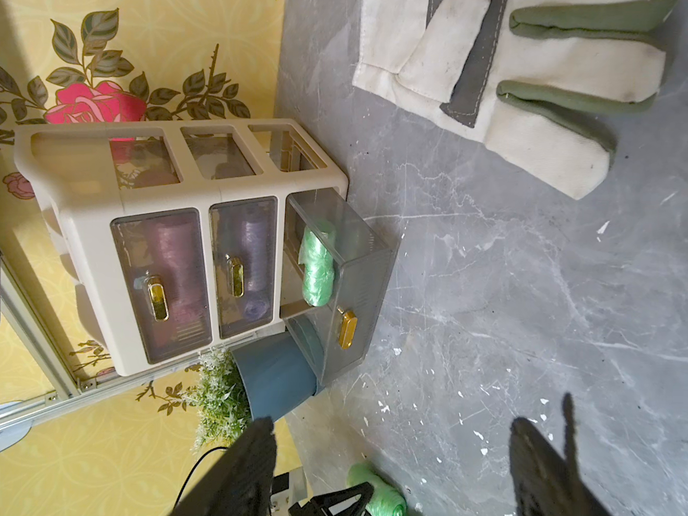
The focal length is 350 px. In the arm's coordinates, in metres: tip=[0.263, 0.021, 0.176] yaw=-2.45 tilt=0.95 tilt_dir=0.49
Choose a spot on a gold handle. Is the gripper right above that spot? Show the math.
Gold handle: pixel (349, 322)
Where the gripper would land: (641, 278)
Offset right in the image ~ -0.224 m
Offset up in the image ~ -0.112 m
Image right, in the arm's axes = (cos(yaw), sin(yaw)) = (cos(-2.45), sin(-2.45)) = (-0.770, -0.638)
Image up, in the arm's axes = (-sin(yaw), cos(yaw)) = (0.638, -0.770)
Move = offset right * image right + offset up * image up = -0.224 * (-0.770, -0.638) + (-0.112) * (0.638, -0.770) = (0.101, 0.229) m
New position = tip + move = (0.263, 0.021) + (0.101, 0.229) = (0.364, 0.250) m
Distance to move = sqrt(0.101**2 + 0.229**2) = 0.250 m
Lined up (within 0.02 m)? 0.250 >= 0.02, so no
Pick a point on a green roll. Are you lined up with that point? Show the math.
Green roll: pixel (387, 505)
Where the gripper would land: (641, 278)
Offset right in the image ~ -0.199 m
Offset up in the image ~ -0.350 m
Image right, in the arm's axes = (cos(yaw), sin(yaw)) = (cos(-2.45), sin(-2.45)) = (-0.770, -0.638)
Image up, in the arm's axes = (-sin(yaw), cos(yaw)) = (0.638, -0.770)
Move = offset right * image right + offset up * image up = -0.199 * (-0.770, -0.638) + (-0.350) * (0.638, -0.770) = (-0.070, 0.396) m
New position = tip + move = (0.263, 0.021) + (-0.070, 0.396) = (0.193, 0.417) m
Distance to move = sqrt((-0.070)**2 + 0.396**2) = 0.402 m
Lined up (within 0.02 m)? 0.402 >= 0.02, so no
